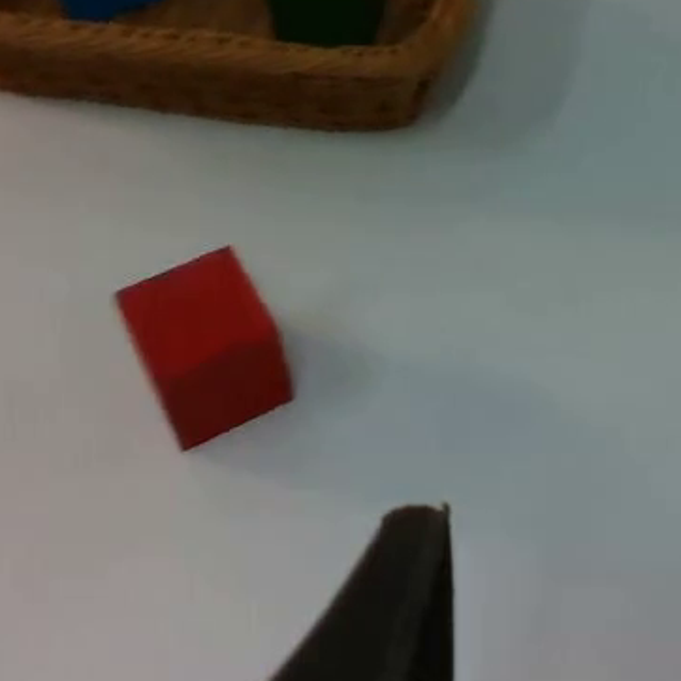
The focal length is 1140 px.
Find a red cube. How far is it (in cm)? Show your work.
Location: (205, 335)
Endpoints: (175, 268), (244, 422)
Apparent size = √((244 - 175)² + (422 - 268)²) = 169 px
Real size ≈ 6.7 cm
Distance = focal length · real size / apparent size = 1140 · 6.7 / 169 = 45.2 cm
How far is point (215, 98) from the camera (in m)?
0.56
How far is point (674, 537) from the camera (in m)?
0.42
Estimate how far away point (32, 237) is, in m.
0.53
